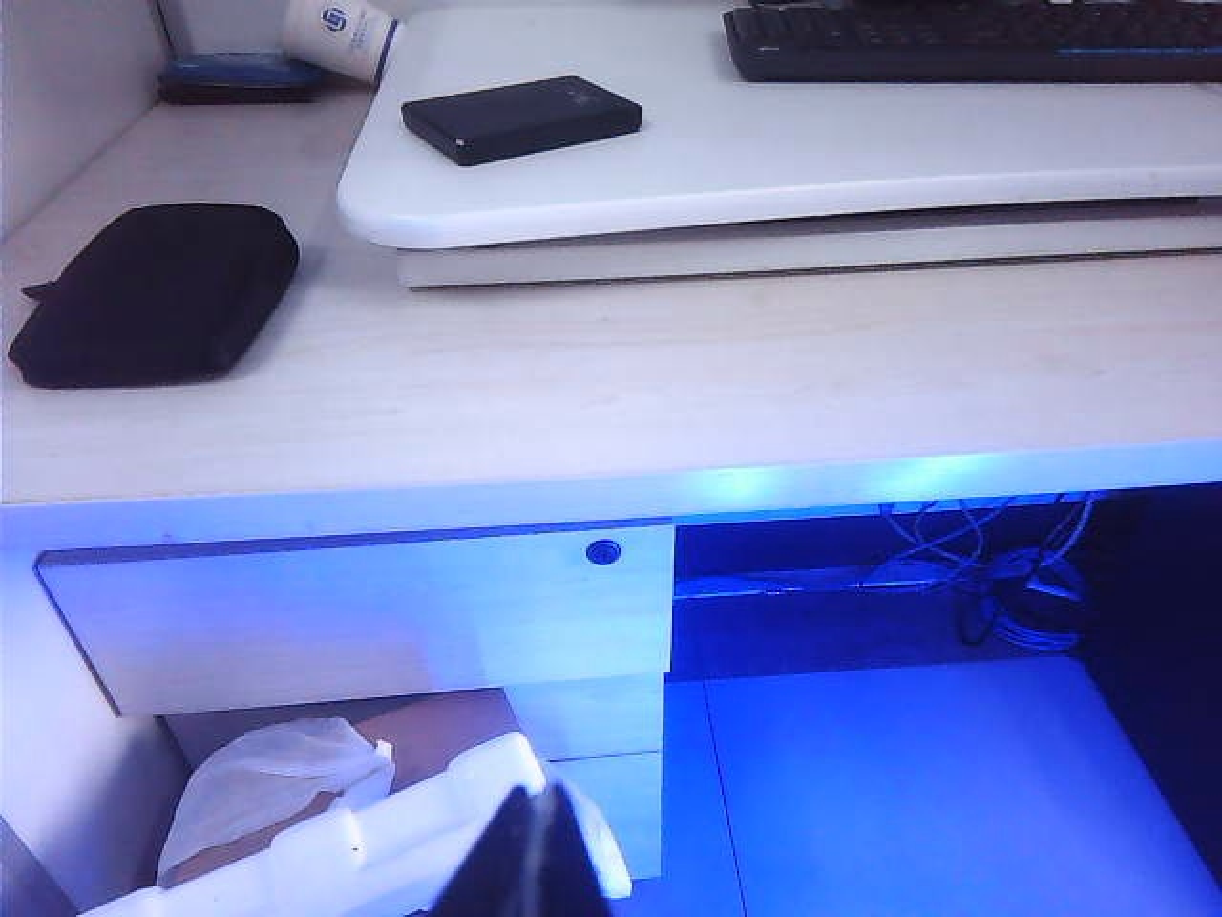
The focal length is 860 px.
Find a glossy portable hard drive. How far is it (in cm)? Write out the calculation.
Pixel: (520, 119)
Edges: (418, 137), (633, 102)
Size in the image = sqrt((633 - 418)^2 + (137 - 102)^2) = 218 px
Actual size: about 12.5 cm
Depth = focal length * actual size / size in the image = 860 * 12.5 / 218 = 49.3 cm
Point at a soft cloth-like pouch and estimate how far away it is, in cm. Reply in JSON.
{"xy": [163, 291], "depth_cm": 42.5}
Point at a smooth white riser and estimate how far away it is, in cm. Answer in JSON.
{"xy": [802, 155], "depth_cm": 47.8}
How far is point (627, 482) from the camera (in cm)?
36.0
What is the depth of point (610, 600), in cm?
59.7
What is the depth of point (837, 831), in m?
1.012
